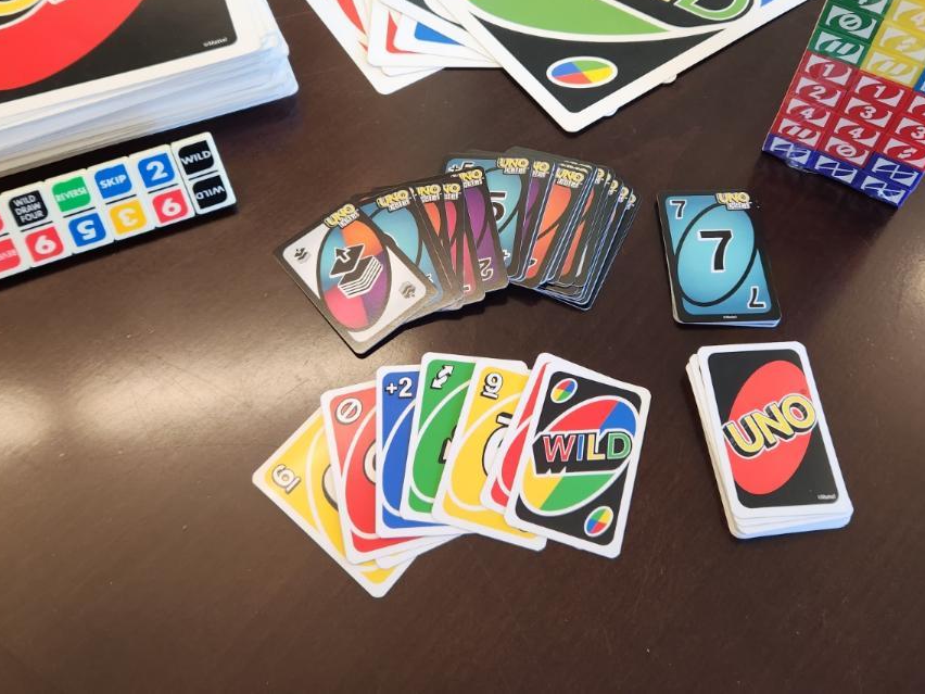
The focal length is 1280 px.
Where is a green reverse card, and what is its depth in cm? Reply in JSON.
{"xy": [434, 426], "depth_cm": 60.0}
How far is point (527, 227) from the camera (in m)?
0.66
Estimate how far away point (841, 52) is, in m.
0.62
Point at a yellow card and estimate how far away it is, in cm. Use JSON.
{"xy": [314, 501], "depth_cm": 58.4}
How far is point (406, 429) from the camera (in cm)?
60.0
